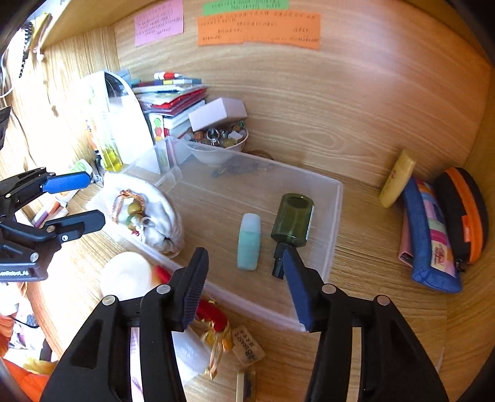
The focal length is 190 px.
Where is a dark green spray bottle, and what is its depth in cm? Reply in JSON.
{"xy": [294, 223], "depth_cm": 20.2}
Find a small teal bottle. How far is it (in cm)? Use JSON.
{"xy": [249, 241], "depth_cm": 21.6}
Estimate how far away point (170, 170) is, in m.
0.295
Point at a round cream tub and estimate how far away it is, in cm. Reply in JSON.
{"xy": [126, 275], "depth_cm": 13.2}
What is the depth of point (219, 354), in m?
0.109
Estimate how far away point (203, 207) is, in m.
0.271
